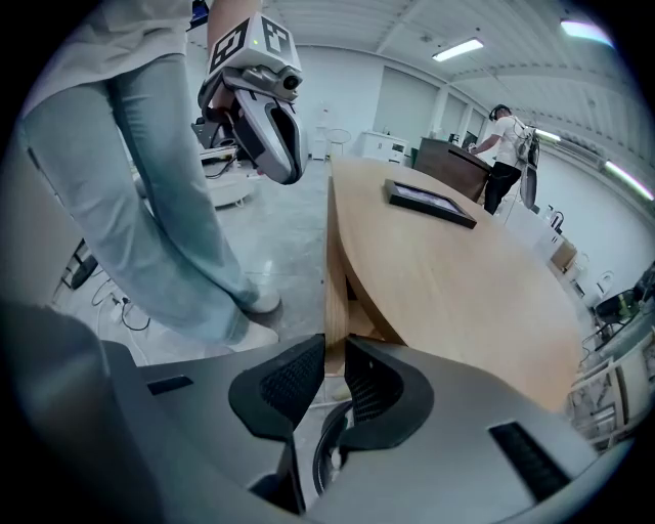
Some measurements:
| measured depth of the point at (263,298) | 551 millimetres |
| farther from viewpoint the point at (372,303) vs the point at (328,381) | the point at (328,381) |
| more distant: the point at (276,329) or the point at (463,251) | the point at (276,329) |
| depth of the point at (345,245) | 124 millimetres |
